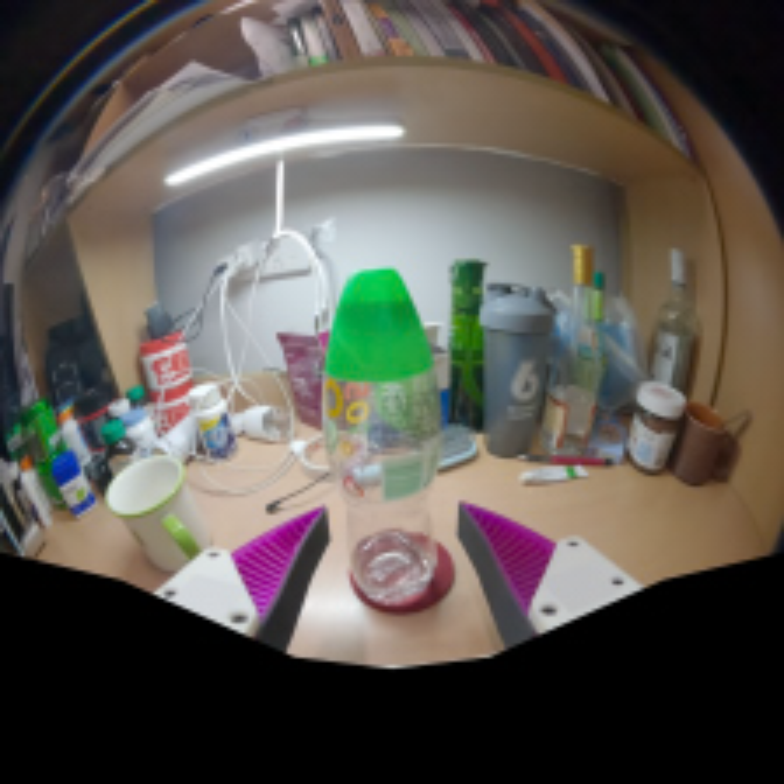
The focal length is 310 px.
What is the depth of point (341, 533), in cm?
28.1
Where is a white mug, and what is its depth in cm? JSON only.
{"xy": [152, 495], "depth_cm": 23.9}
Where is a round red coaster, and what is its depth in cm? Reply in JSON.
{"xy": [442, 582], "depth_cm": 21.5}
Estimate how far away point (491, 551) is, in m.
0.103
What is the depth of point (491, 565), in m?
0.099
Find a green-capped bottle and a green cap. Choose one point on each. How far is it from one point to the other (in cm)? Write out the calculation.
Green-capped bottle: pixel (383, 418), depth: about 13.8 cm
Green cap: pixel (376, 334), depth: about 13.5 cm
Difference in the image plane: about 3.8 cm
Depth difference = 13.8 - 13.5 = 0.3 cm
Straight-line distance = sqrt(difference in the image plane^2 + depth difference^2) = sqrt(3.8^2 + 0.3^2) = 3.8 cm
